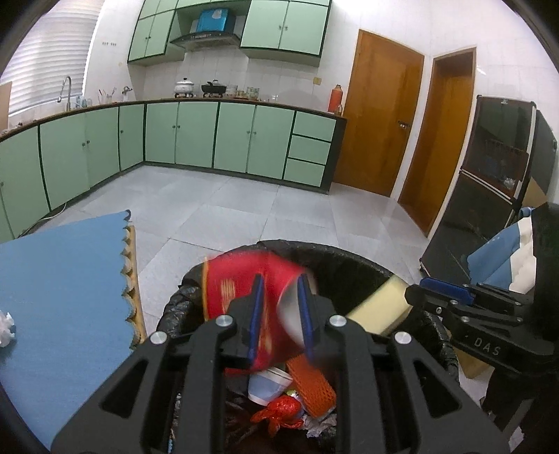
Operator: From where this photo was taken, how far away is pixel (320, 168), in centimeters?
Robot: 196.8 cm
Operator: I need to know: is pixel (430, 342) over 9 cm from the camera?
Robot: Yes
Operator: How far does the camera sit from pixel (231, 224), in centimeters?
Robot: 133.9 cm
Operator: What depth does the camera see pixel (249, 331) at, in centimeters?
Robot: 7.3 cm
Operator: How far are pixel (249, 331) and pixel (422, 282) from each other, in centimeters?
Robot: 17.5 cm
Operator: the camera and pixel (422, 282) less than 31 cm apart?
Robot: Yes
